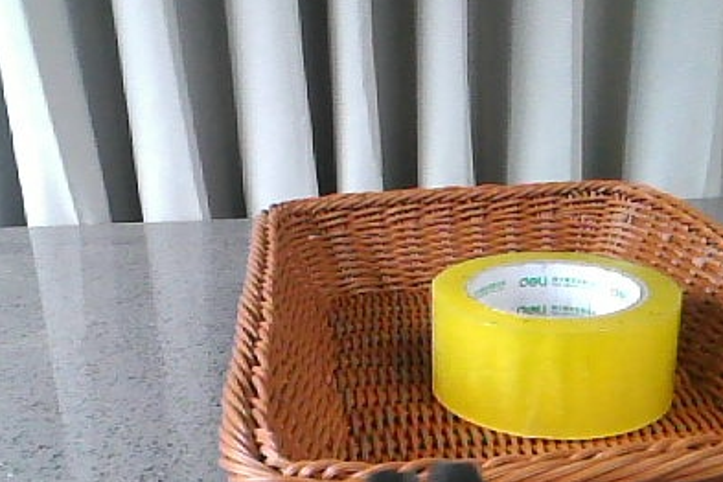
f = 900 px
width of the tape in scene (mm): 104
the tape depth from viewpoint (mm): 358
